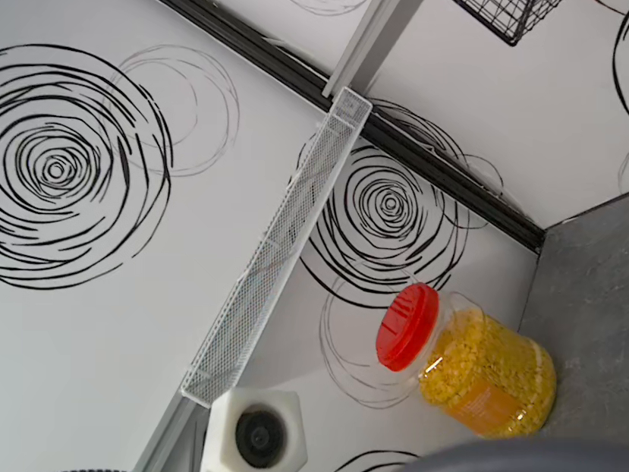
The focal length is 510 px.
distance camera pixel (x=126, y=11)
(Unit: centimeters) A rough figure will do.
79
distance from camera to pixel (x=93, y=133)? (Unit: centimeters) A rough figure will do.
73
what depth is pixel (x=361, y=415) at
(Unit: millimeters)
728
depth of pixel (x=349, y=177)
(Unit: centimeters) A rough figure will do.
82
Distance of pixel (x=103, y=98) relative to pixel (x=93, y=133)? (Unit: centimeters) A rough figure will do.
5
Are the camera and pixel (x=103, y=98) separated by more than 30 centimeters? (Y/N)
Y
